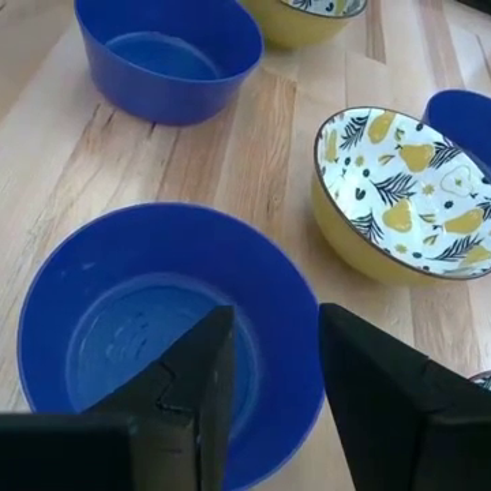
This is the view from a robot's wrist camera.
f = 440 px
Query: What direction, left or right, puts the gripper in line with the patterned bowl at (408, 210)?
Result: right
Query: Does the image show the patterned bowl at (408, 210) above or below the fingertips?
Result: above
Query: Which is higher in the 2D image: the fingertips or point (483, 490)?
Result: the fingertips
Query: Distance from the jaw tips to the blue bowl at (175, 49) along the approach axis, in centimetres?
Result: 27.4 cm
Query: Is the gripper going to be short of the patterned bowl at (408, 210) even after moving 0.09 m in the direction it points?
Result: yep
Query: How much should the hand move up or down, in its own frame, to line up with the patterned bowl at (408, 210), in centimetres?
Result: down: 2.1 cm
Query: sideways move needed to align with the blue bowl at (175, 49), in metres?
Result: left: 0.062 m
